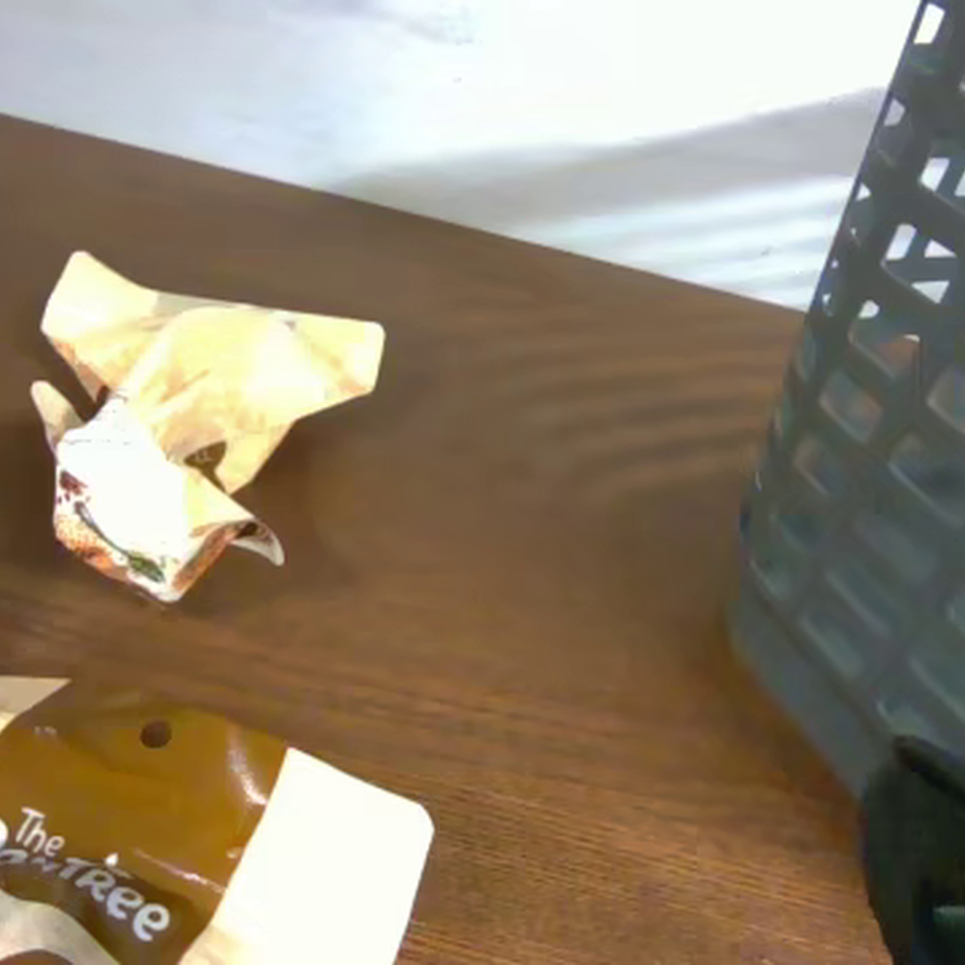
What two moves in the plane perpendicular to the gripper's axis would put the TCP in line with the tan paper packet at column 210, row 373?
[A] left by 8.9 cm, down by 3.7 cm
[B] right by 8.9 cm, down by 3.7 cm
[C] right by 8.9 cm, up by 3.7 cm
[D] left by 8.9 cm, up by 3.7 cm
A
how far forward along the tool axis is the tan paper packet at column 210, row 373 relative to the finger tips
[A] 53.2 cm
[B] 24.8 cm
B
